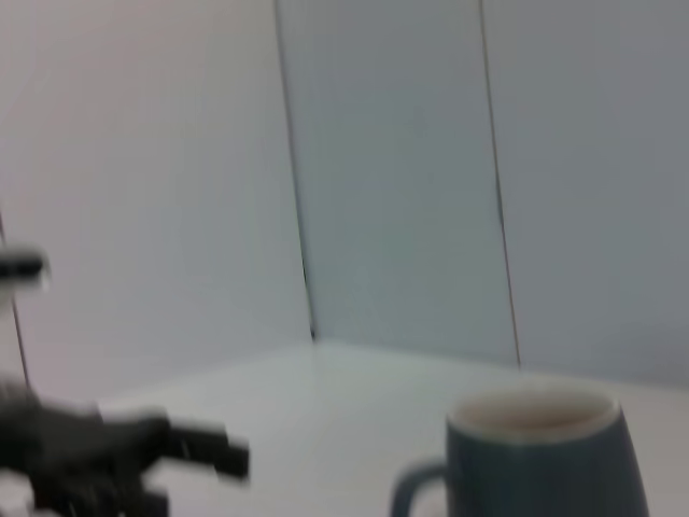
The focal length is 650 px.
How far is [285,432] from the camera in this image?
0.570m

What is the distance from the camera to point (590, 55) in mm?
592

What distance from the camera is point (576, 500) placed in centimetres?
26.7

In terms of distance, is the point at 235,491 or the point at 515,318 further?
the point at 515,318

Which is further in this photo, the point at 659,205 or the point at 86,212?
the point at 86,212

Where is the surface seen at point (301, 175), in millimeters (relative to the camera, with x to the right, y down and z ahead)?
(-75, -128, 980)

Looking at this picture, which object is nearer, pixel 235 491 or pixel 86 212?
pixel 235 491

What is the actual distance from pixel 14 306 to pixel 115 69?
310mm

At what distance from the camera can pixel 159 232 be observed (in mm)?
853

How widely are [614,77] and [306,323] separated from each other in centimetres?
58.5

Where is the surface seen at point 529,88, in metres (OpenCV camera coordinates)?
(0.175, -0.169, 0.648)

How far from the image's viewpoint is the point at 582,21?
1.944 ft

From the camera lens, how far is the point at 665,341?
576mm

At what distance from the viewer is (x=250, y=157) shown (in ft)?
3.089

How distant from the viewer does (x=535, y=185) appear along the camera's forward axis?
658 mm

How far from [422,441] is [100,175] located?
0.527 meters

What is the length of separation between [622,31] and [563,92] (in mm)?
73

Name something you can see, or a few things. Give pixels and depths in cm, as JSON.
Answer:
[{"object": "cup", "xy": [544, 458], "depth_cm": 26.8}]
